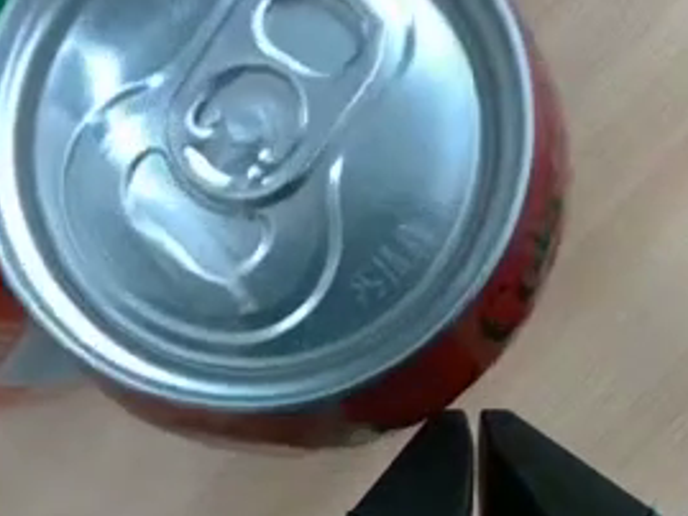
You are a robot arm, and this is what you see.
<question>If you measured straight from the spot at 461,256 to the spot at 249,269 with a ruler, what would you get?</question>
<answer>The distance is about 24 mm.</answer>
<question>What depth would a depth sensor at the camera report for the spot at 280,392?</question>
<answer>That's 92 mm.</answer>
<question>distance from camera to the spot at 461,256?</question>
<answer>91 mm, roughly.</answer>
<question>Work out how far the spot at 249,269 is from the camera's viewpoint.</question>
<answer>Approximately 94 mm.</answer>
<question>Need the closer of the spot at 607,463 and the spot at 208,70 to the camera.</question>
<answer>Closer: the spot at 208,70</answer>
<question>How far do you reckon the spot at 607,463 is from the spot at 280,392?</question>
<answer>Around 123 mm.</answer>
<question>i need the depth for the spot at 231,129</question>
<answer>Maybe 95 mm.</answer>
